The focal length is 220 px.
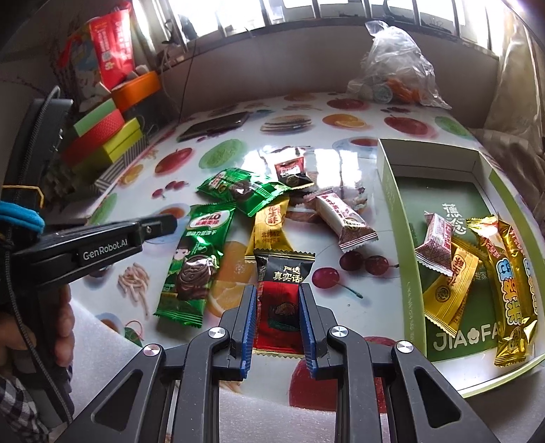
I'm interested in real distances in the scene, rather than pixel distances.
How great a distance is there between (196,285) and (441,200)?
0.821 ft

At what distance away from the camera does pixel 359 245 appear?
0.157m

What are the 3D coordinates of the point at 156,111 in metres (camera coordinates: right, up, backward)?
(-0.395, 0.383, -0.601)

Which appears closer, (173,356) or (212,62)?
(173,356)

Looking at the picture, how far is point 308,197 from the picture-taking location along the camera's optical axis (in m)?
0.200

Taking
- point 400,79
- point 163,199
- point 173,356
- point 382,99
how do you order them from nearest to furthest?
1. point 173,356
2. point 163,199
3. point 400,79
4. point 382,99

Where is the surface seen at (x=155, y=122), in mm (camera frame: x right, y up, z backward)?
(-398, 344, -608)

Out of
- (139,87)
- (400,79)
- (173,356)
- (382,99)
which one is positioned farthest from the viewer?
(139,87)

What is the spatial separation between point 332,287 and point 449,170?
8.40 inches

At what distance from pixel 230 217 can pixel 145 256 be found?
0.381 ft

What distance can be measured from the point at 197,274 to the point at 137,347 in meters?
0.093

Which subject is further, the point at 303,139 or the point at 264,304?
the point at 303,139

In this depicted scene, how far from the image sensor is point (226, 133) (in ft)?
1.324

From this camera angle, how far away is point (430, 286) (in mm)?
116

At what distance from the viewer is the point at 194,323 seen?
145 mm

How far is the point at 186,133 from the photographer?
464 millimetres

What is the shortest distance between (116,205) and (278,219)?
33.3cm

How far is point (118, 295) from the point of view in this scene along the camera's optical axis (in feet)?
0.622

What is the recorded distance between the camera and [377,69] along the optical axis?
347mm

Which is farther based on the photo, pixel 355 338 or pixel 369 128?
pixel 369 128

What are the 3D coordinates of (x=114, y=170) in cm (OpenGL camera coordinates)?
(-40.9, 14.0, -44.3)

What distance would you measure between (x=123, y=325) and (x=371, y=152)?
35.6 centimetres

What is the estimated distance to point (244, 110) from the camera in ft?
1.643
